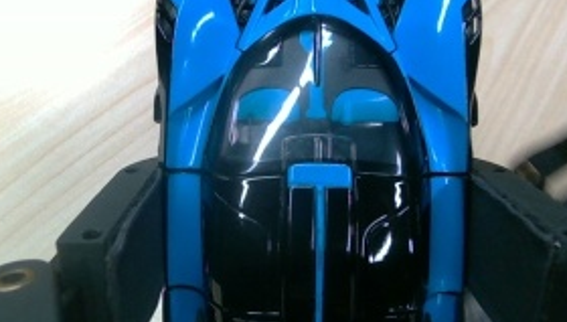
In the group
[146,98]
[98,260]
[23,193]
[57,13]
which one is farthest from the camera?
[57,13]

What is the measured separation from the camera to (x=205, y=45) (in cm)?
8.1

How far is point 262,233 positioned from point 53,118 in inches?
7.55

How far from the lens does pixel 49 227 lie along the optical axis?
0.642ft

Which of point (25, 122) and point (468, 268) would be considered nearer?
point (468, 268)

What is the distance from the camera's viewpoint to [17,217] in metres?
0.196

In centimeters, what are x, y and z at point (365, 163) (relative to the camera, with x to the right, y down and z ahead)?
(1.4, 0.0, 7.7)

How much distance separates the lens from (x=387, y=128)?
7.9 cm

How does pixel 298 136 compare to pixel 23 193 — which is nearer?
pixel 298 136

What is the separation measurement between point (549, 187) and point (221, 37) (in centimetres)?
10.8

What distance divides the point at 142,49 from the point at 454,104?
0.701 feet

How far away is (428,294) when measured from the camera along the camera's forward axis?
0.256ft

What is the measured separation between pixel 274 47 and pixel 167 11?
0.023 meters

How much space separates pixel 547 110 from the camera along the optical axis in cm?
27.0

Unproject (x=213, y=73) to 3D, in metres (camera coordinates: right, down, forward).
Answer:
(-0.013, -0.016, 0.081)

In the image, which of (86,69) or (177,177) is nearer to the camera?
(177,177)

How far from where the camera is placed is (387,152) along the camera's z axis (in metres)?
0.078

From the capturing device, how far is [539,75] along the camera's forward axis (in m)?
0.284

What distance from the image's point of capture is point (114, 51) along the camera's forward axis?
250mm

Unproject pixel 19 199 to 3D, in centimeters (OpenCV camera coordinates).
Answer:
(-12.4, 1.8, 20.0)

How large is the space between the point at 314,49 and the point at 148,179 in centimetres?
3.9

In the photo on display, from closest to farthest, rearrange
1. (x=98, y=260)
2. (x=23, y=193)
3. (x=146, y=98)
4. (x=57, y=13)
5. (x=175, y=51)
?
1. (x=98, y=260)
2. (x=175, y=51)
3. (x=23, y=193)
4. (x=146, y=98)
5. (x=57, y=13)

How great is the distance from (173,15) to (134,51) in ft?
0.606
